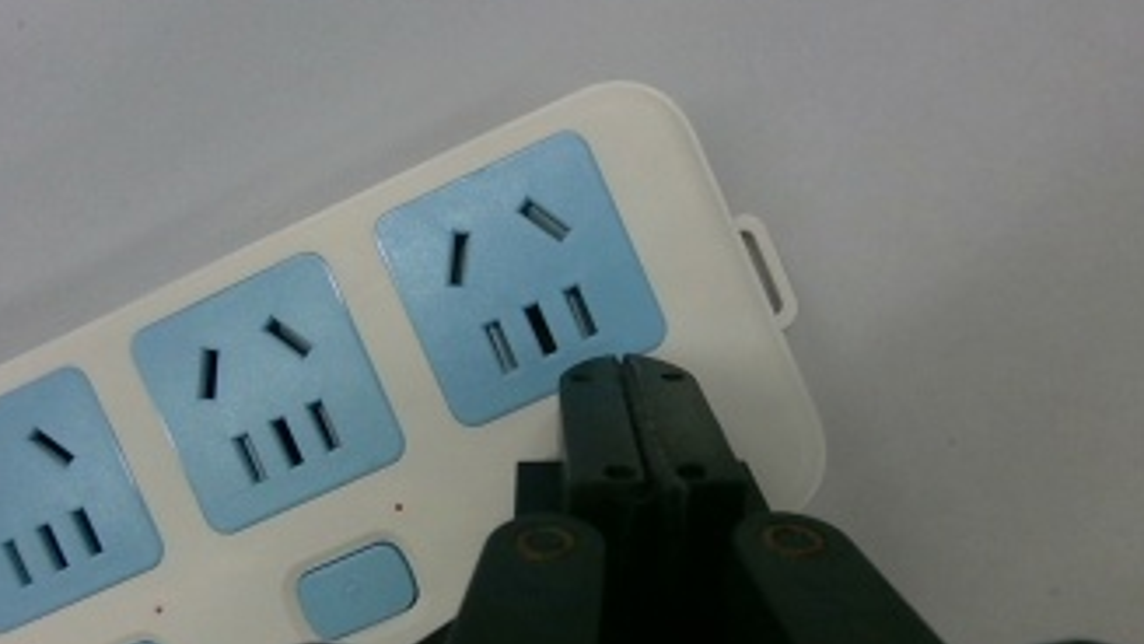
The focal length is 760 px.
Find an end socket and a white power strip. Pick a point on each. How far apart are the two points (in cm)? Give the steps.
End socket: pixel (519, 271), depth ~ 11.2 cm
White power strip: pixel (344, 404), depth ~ 11.4 cm
Gap across the image ~ 3.3 cm
Depth gap = 11.4 - 11.2 = 0.2 cm
Straight-line distance = sqrt(gap across the image**2 + depth gap**2) = sqrt(3.3**2 + 0.2**2) = 3.3 cm
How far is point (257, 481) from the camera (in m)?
0.116
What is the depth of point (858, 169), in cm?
13.7
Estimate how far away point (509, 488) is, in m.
0.113
